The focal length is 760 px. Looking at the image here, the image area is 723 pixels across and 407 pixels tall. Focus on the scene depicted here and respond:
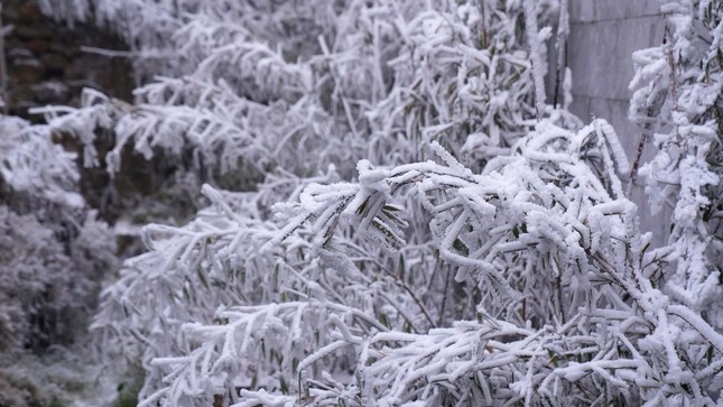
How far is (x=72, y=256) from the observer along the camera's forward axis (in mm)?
4891

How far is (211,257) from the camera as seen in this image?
2.57 meters

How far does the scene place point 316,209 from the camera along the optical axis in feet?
5.17

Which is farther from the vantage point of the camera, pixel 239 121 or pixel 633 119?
pixel 239 121

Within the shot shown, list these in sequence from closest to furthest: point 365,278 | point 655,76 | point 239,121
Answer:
point 655,76 → point 365,278 → point 239,121

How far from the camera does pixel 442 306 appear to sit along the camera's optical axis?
2916mm

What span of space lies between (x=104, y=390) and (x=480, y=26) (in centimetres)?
278

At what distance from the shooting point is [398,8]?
146 inches

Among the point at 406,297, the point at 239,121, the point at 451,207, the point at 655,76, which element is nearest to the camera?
the point at 451,207

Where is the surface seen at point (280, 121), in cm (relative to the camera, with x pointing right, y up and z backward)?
(-46, 47, -435)

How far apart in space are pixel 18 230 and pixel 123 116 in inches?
42.5

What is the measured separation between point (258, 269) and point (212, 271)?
0.25 m

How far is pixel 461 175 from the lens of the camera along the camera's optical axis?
162 centimetres

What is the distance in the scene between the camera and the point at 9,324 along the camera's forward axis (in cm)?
402

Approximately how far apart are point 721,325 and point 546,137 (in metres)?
0.65

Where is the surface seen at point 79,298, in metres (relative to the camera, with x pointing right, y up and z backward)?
(-1.77, -0.60, -4.79)

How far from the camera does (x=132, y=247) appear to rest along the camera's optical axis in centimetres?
602

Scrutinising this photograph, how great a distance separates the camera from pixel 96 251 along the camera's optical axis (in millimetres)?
4934

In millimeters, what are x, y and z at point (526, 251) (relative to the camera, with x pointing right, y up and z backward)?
(382, -112, -1767)

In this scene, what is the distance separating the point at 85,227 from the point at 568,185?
3764 millimetres

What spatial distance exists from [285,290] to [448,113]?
0.96 metres

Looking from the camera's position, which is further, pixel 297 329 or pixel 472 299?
pixel 472 299

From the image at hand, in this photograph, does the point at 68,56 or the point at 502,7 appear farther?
the point at 68,56
